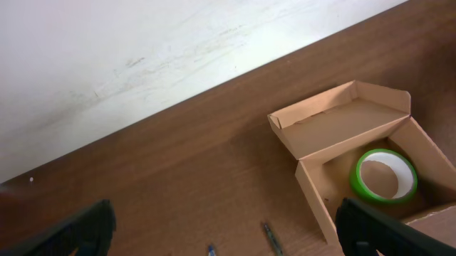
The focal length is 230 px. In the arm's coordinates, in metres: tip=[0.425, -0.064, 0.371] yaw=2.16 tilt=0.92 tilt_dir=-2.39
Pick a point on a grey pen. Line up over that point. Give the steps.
Grey pen: pixel (274, 242)
Where the gripper would land: (270, 232)
Offset right in the picture ≈ 0.006 m
Offset up in the picture ≈ -0.017 m
Picture right, in the arm's axes = (cos(yaw), sin(yaw)) = (cos(2.16), sin(2.16)) = (-0.556, 0.831)
Picture up, in the arm's axes = (-sin(yaw), cos(yaw)) = (-0.831, -0.556)
Move = offset right × picture right + offset up × picture up = 0.006 × (-0.556, 0.831) + (-0.017) × (-0.831, -0.556) = (0.011, 0.014) m
Target = tip + move = (0.425, -0.064) + (0.011, 0.014) = (0.436, -0.050) m
Distance to move = √(0.011² + 0.014²) = 0.018 m
Lined up already (within 0.02 m)? 0.018 < 0.02, so yes
